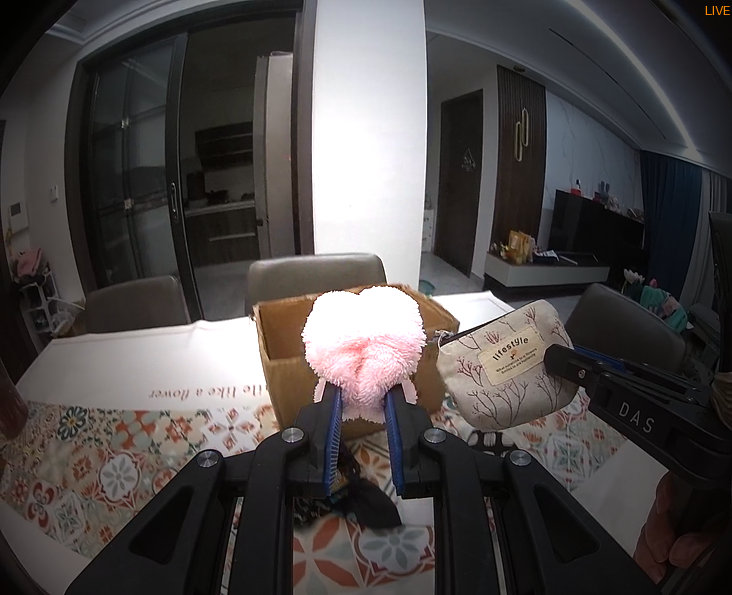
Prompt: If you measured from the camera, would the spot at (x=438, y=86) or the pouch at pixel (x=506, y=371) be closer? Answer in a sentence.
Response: Comparing the spot at (x=438, y=86) with the pouch at pixel (x=506, y=371), the nearer to the camera is the pouch at pixel (x=506, y=371).

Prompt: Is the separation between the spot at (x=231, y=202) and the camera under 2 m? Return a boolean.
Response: false

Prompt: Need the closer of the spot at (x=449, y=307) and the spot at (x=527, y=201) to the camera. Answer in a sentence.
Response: Of the spot at (x=449, y=307) and the spot at (x=527, y=201), nearest the camera position is the spot at (x=449, y=307).

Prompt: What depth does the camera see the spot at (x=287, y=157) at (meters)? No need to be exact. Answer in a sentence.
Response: The z-distance from the camera to the spot at (x=287, y=157) is 1.3 m.

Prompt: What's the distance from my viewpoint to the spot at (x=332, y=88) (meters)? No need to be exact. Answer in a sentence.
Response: Seen from the camera, the spot at (x=332, y=88) lies at a depth of 1.0 m.

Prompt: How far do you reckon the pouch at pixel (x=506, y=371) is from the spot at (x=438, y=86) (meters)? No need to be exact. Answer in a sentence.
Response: From the pouch at pixel (x=506, y=371) to the spot at (x=438, y=86) it is 3.9 m.

